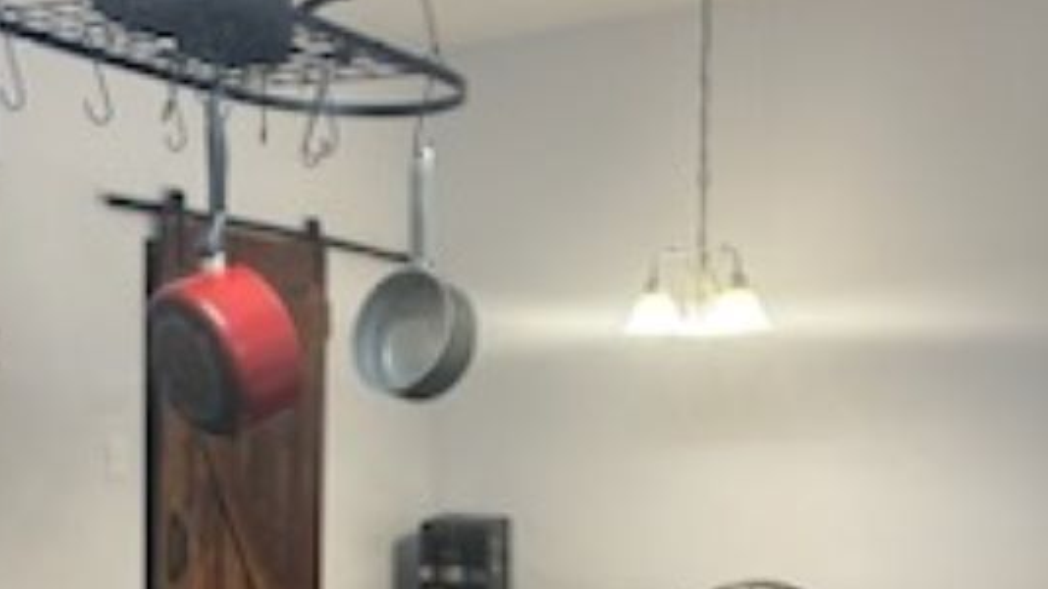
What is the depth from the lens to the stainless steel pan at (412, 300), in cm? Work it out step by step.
Edges: (430, 148), (356, 373)
Real span parallel to the image plane ≈ 35.1 cm
Span in the image = √((430 − 356)² + (373 − 148)²) = 237 px
Focal length ≈ 1200 px
Distance = focal length × real span ÷ span in the image = 1200 × 35.1 ÷ 237 = 177.7 cm
